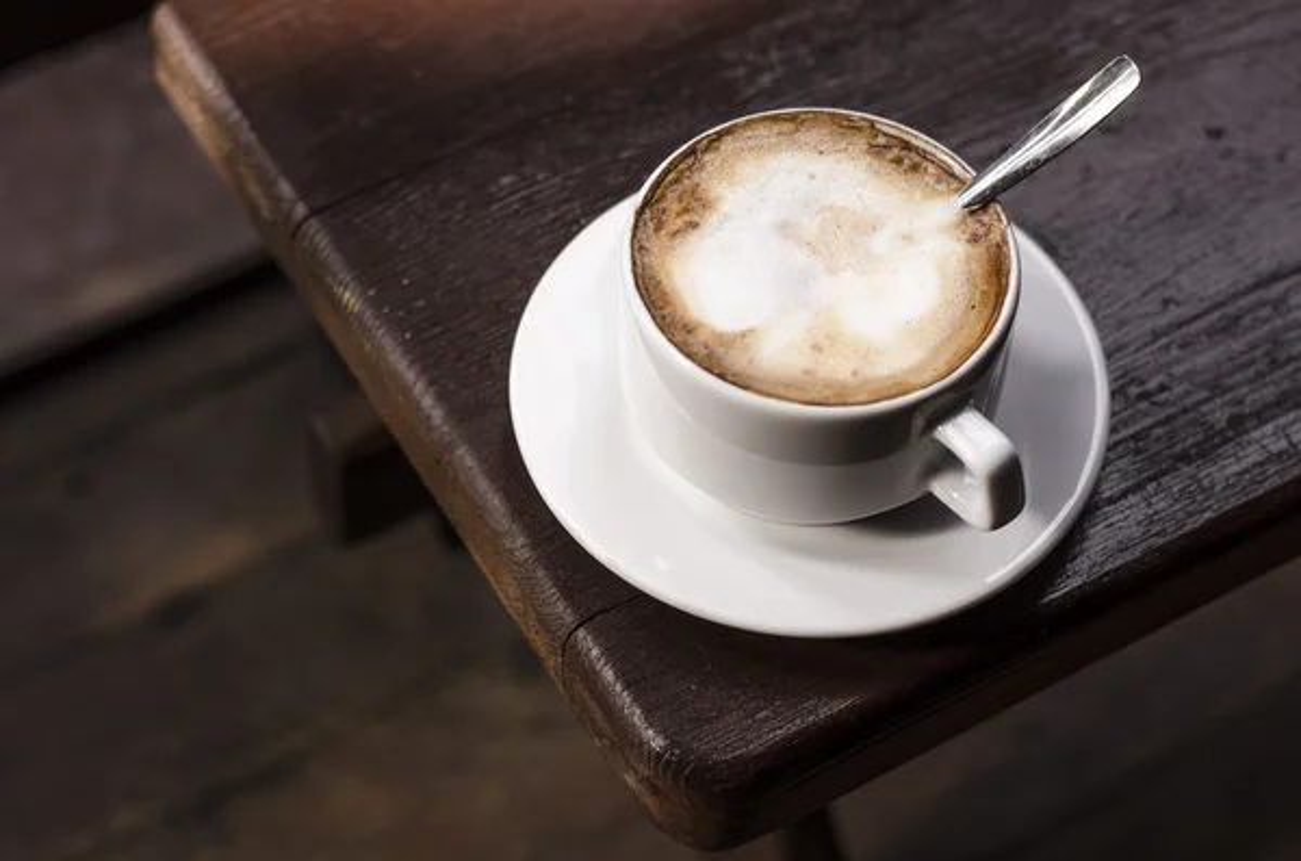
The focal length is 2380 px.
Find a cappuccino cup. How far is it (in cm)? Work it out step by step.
Pixel: (820, 322)
Edge pixels: (686, 144), (976, 525)
Size in the image = sqrt((976 - 686)^2 + (525 - 144)^2) = 479 px
Actual size: about 11.3 cm
Distance = focal length * actual size / size in the image = 2380 * 11.3 / 479 = 56.1 cm
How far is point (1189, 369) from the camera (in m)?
0.636
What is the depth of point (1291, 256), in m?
0.665
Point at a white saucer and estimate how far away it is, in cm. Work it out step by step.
Pixel: (775, 554)
Edge pixels: (523, 450), (1087, 493)
Size in the image = sqrt((1087 - 523)^2 + (493 - 450)^2) = 566 px
Actual size: about 13.9 cm
Distance = focal length * actual size / size in the image = 2380 * 13.9 / 566 = 58.4 cm
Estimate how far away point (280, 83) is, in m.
0.705
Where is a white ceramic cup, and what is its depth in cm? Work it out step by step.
Pixel: (825, 439)
Edge pixels: (625, 378), (1020, 460)
Size in the image = sqrt((1020 - 625)^2 + (460 - 378)^2) = 403 px
Actual size: about 9.4 cm
Distance = focal length * actual size / size in the image = 2380 * 9.4 / 403 = 55.5 cm
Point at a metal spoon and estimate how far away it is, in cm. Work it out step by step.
Pixel: (1054, 131)
Edge pixels: (961, 207), (1137, 66)
Size in the image = sqrt((1137 - 961)^2 + (207 - 66)^2) = 226 px
Actual size: about 5.6 cm
Distance = focal length * actual size / size in the image = 2380 * 5.6 / 226 = 59.0 cm
